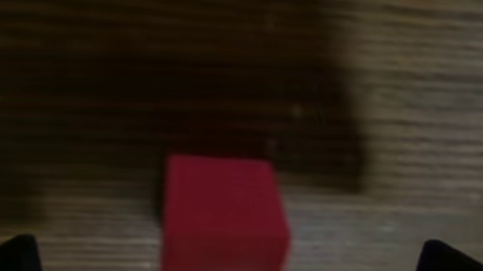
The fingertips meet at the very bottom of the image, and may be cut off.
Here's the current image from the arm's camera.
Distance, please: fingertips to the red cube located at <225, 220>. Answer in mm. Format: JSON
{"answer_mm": 17}

